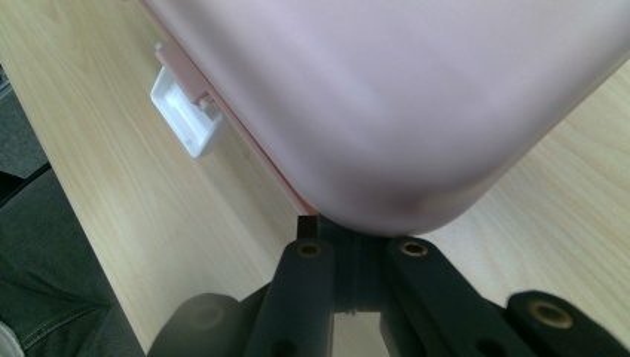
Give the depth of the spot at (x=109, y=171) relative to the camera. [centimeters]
27.7 centimeters
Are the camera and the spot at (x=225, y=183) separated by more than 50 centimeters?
nope
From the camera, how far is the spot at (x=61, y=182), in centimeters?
28.1 centimeters
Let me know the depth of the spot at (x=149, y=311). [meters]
0.251 meters
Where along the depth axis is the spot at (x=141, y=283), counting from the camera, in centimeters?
25.5 centimeters
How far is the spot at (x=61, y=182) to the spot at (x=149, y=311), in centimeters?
14.0 centimeters
